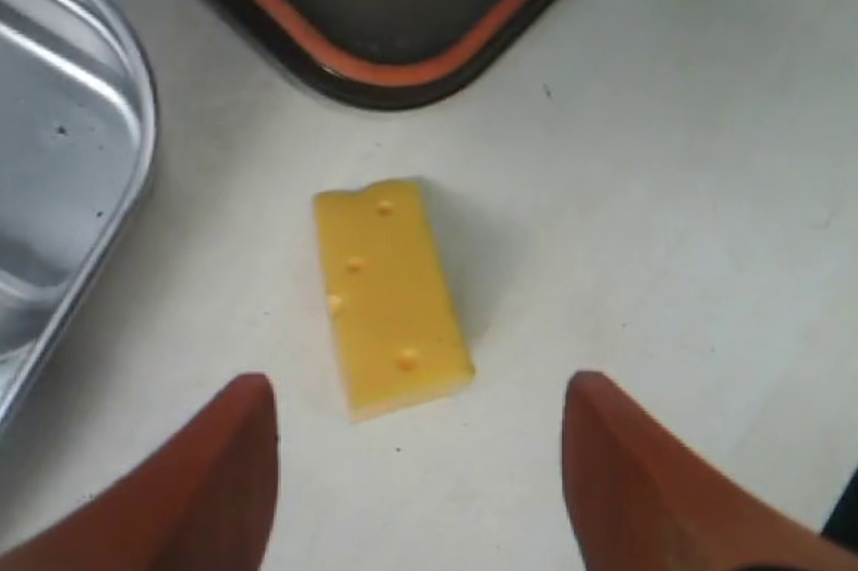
- Tell me the distance from the viewpoint to the wedge at x=389, y=296. Report lengths in meters. No need to be exact.
- By my estimate, the wedge at x=389, y=296 is 0.19 metres from the camera.
